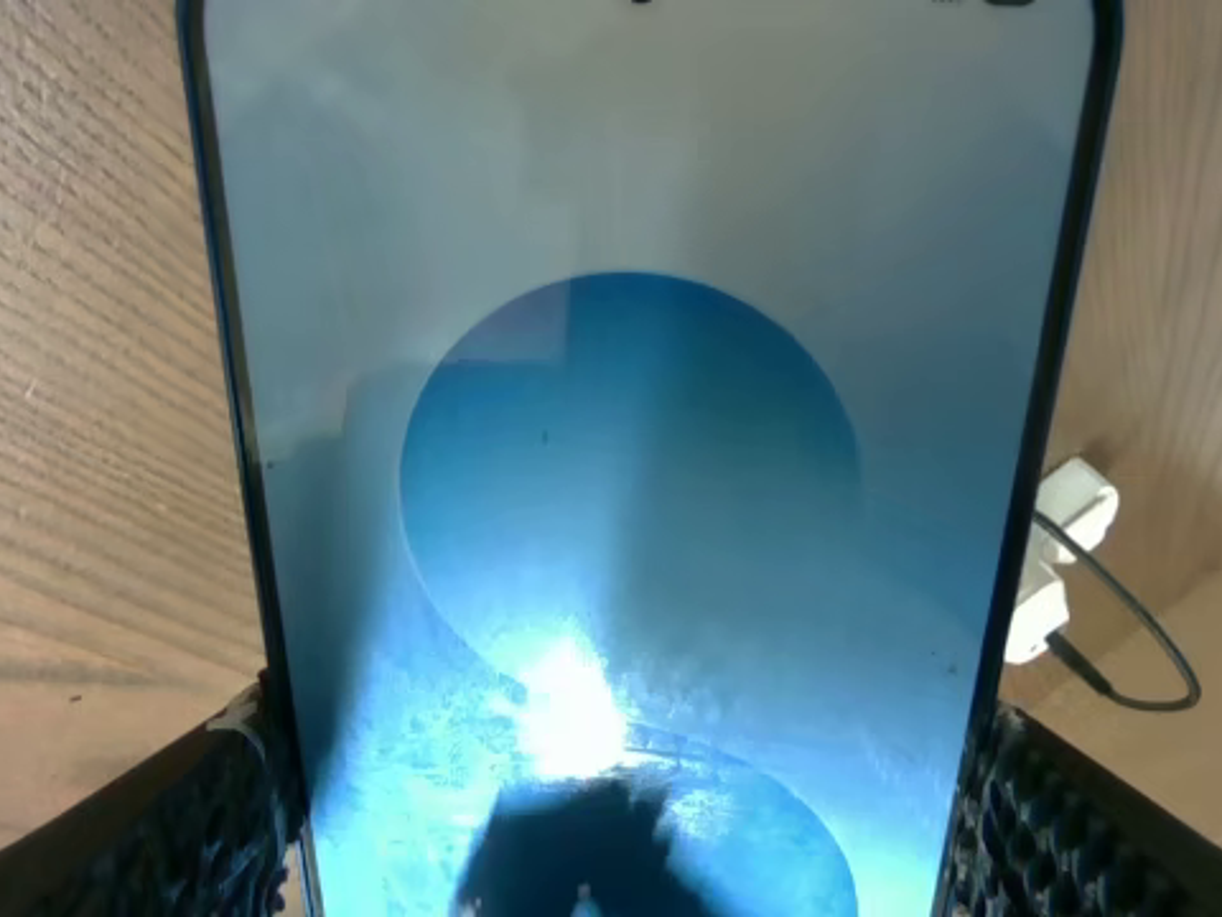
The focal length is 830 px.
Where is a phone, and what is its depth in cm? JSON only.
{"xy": [645, 243], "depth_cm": 7.2}
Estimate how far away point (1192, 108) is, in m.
0.29
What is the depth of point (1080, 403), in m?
0.41
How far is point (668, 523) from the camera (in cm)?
8.1
